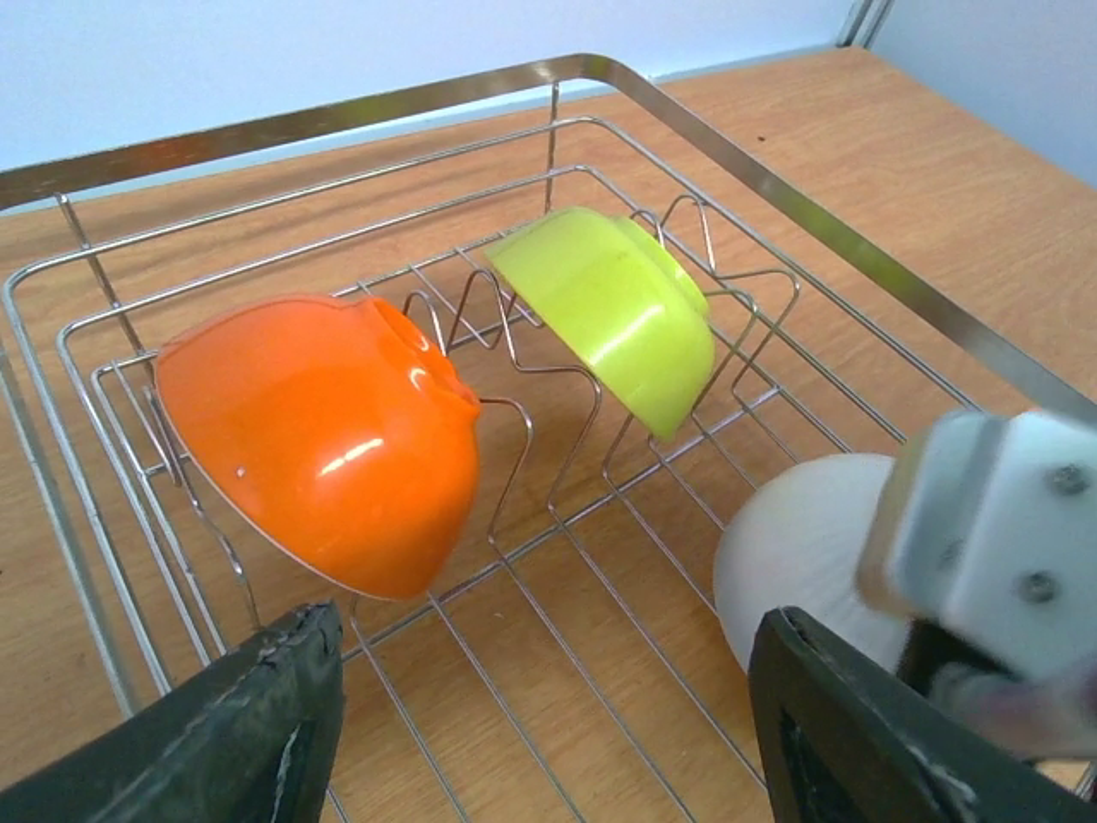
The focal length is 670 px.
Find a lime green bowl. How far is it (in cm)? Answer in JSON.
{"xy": [617, 309], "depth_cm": 24.1}
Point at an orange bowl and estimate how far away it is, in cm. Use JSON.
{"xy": [317, 438], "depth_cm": 18.3}
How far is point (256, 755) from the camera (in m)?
0.069
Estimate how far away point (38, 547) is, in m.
0.268
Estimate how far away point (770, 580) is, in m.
0.240
